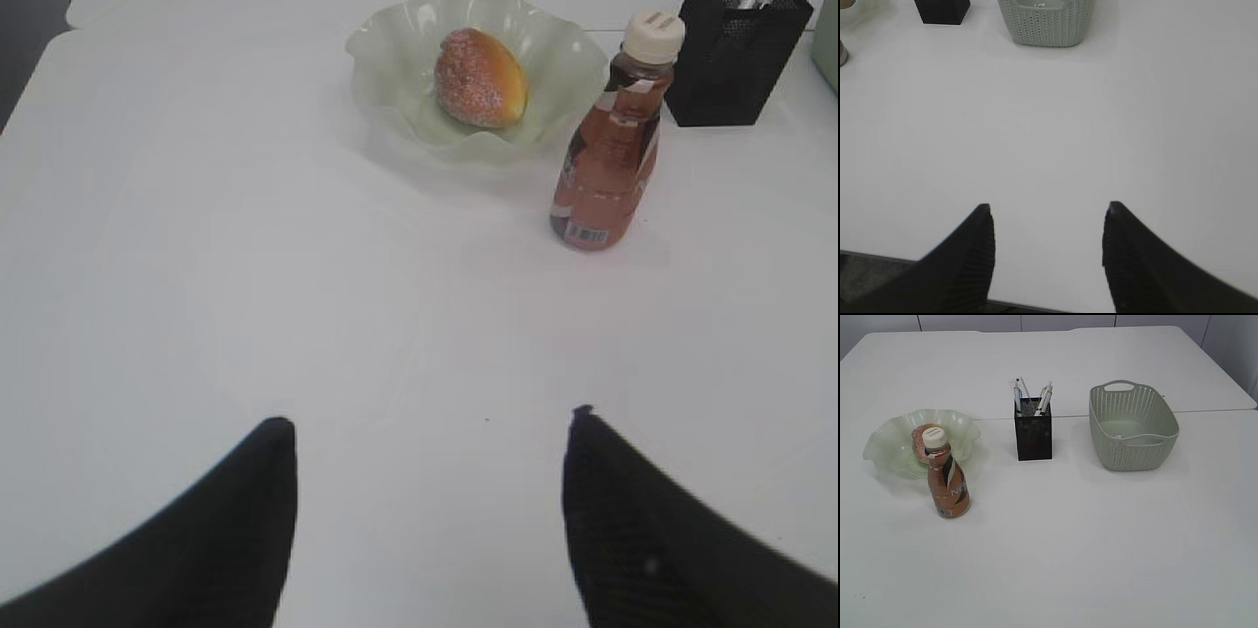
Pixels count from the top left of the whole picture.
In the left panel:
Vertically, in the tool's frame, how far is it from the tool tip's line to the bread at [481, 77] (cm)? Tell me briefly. Estimate: 4.8 centimeters up.
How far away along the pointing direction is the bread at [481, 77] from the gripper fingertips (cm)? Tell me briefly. Still 42.9 centimeters.
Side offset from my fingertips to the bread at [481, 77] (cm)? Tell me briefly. Maybe 4.3 centimeters right.
